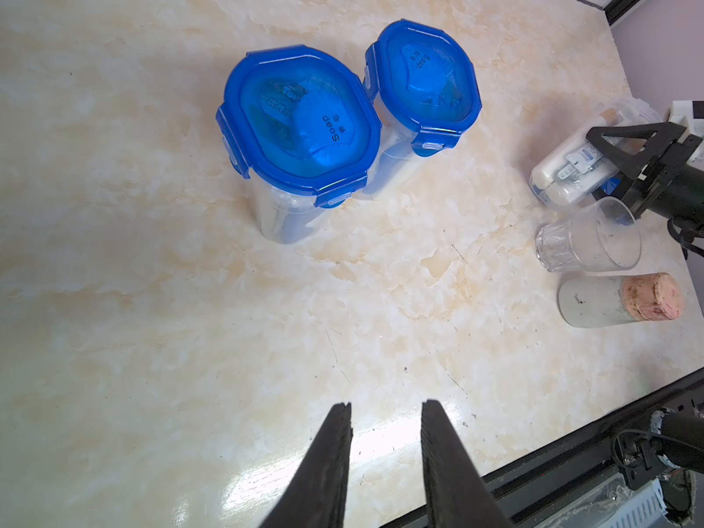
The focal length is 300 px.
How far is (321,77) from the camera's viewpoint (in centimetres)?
17.2

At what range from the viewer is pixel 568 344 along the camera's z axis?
1.226 feet

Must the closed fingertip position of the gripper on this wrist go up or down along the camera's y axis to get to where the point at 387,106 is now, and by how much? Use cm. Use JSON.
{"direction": "up", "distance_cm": 14.2}

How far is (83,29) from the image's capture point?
0.277 meters

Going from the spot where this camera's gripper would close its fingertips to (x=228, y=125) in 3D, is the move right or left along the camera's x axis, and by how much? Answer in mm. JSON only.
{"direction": "left", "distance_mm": 73}

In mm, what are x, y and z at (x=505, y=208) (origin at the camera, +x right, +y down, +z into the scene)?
(214, -72, 385)

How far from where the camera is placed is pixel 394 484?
285 mm

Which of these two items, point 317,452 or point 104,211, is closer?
point 317,452

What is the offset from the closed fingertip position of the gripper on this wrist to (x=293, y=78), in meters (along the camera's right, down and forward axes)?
(-0.043, -0.145, 0.071)

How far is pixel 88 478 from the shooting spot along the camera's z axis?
231mm

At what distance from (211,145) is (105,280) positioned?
0.136 metres

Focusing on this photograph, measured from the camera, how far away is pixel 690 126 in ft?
0.993

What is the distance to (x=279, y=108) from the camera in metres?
0.162

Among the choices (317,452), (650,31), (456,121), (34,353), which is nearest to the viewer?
(317,452)

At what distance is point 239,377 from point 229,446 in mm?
49

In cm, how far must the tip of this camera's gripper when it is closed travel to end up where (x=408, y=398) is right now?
22.7

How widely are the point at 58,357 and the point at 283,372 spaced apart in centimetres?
15.5

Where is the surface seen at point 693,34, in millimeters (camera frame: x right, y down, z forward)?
(686, -431, 502)

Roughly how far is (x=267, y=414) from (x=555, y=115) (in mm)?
576

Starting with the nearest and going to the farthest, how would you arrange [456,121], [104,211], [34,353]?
[456,121], [34,353], [104,211]

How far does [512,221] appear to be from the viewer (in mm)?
384

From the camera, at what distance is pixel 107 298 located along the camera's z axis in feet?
0.821

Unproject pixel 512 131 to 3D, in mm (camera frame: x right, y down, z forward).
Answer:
(244, -188, 415)

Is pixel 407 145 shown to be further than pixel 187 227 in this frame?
No

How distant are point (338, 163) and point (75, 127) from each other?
0.796ft

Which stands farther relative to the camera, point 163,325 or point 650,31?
point 650,31

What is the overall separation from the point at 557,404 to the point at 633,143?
0.315 metres
